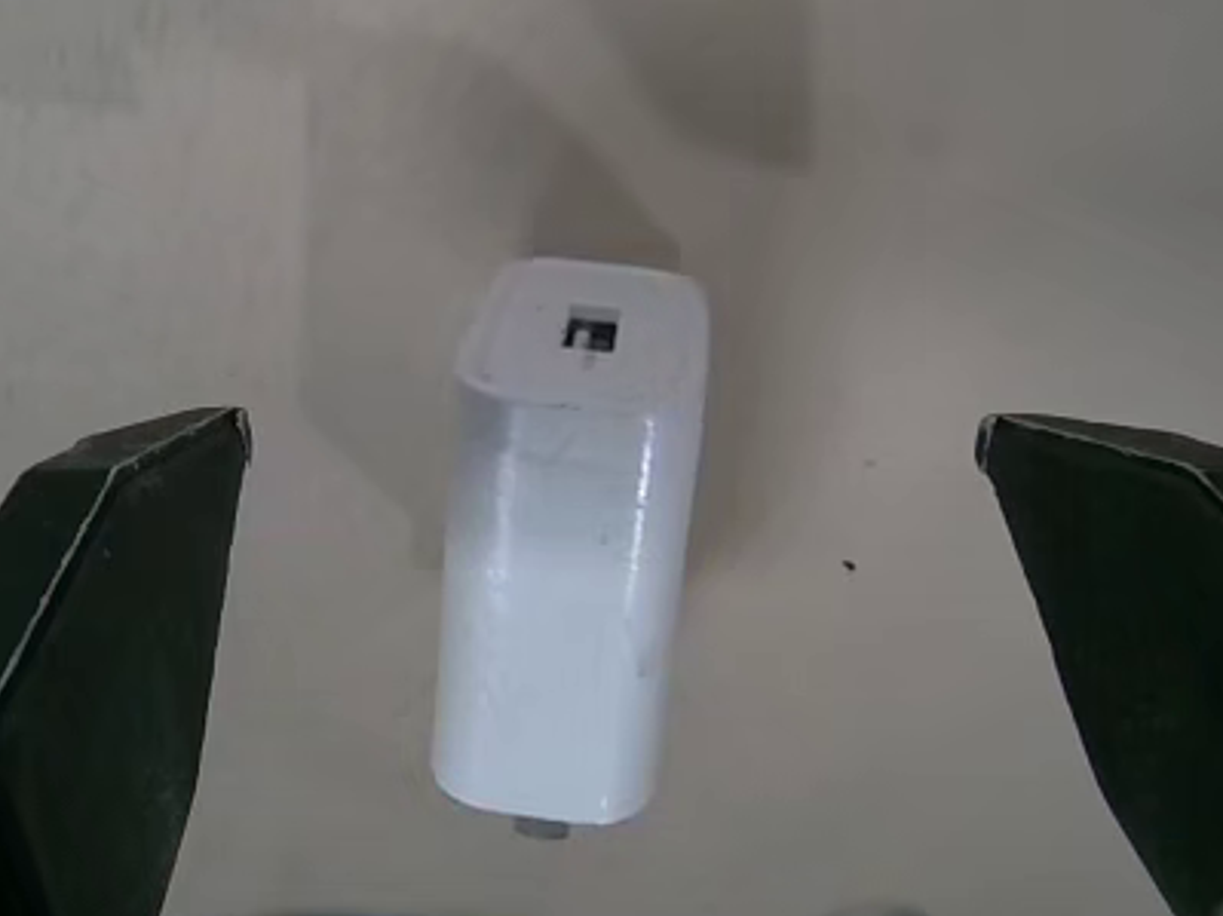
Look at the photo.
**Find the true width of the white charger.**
Probably around 24mm.

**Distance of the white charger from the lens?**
About 116mm.

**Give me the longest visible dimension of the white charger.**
I'd say 58mm.

